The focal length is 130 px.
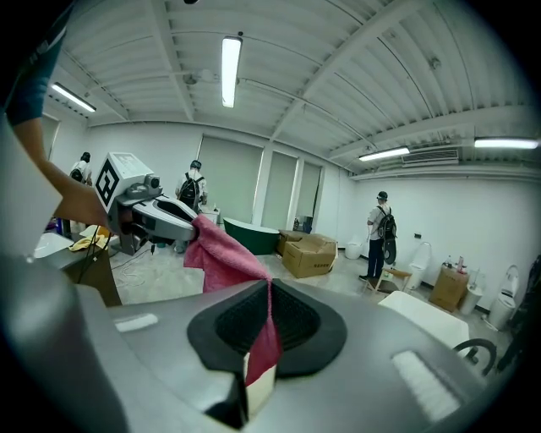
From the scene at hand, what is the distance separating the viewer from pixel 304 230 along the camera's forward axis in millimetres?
3912

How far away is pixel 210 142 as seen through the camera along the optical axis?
2.84 metres

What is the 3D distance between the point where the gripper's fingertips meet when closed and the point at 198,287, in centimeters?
179.4

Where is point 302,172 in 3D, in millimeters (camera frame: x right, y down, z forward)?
(964, -1249, 3581)

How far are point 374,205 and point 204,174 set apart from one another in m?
5.09

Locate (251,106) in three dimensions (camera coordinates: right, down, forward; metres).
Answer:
(-0.355, -2.173, 2.097)

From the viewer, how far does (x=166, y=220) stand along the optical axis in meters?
0.15

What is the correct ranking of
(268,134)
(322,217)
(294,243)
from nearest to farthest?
(294,243)
(268,134)
(322,217)

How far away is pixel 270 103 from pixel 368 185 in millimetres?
3943

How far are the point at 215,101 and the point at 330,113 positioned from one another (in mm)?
2177

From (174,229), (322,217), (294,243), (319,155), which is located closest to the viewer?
(174,229)

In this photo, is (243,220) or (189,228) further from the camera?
(243,220)

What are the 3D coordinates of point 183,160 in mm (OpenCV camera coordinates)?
(-2066, -1340, 2624)

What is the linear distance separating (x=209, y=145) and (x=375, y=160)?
4702mm

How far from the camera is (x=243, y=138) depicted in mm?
2991

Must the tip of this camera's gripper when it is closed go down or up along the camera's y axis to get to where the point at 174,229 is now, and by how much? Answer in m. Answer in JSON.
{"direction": "up", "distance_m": 0.033}

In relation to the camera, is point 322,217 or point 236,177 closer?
point 236,177

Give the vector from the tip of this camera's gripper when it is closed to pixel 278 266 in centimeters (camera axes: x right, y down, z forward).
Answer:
(18.8, 94.8, 228.9)

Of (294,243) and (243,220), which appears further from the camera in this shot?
(243,220)

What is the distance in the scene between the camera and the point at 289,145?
3.37 metres

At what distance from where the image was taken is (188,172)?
202.9 centimetres

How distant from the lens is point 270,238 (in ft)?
9.52

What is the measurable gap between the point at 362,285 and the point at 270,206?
283.4 centimetres

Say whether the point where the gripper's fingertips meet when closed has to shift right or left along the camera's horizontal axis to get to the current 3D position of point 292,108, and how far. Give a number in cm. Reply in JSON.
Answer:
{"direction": "right", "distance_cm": 40.3}

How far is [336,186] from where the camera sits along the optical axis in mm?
3957

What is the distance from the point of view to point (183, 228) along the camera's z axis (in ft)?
0.54

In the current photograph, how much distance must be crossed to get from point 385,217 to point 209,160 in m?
4.02
